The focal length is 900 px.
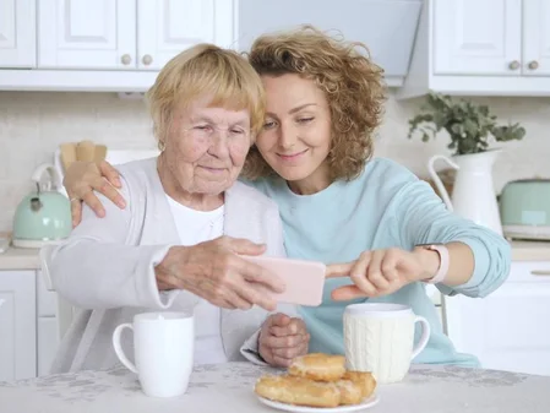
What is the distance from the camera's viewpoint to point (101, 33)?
3071 millimetres

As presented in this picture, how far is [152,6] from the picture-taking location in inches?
122

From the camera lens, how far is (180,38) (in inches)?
123

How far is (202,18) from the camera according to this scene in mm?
3128

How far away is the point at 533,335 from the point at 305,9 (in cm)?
143

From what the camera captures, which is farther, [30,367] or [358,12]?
[358,12]

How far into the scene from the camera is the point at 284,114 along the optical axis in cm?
172

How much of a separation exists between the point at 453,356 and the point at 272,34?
0.72 m

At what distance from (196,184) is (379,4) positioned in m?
1.92

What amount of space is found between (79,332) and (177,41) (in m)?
1.65

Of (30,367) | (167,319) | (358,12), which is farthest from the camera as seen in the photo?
(358,12)

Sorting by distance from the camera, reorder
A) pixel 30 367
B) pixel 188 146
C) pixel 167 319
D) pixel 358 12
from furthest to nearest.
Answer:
pixel 358 12, pixel 30 367, pixel 188 146, pixel 167 319

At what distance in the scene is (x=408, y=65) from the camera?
3.45m

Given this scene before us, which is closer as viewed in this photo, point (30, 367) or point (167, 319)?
point (167, 319)

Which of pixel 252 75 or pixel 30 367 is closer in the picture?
pixel 252 75

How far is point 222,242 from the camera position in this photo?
1268mm

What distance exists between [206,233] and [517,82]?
1.99 meters

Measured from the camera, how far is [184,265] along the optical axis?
4.20 feet

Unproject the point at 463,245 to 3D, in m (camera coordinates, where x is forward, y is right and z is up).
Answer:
(1.46, 0.31, -0.06)

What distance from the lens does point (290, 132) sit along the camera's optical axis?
5.64ft

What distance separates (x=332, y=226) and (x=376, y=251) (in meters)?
0.47

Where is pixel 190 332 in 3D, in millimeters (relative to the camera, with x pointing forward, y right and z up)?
(1242, -117, -175)

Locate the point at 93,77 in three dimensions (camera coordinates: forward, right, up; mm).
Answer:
(3082, -625, 443)
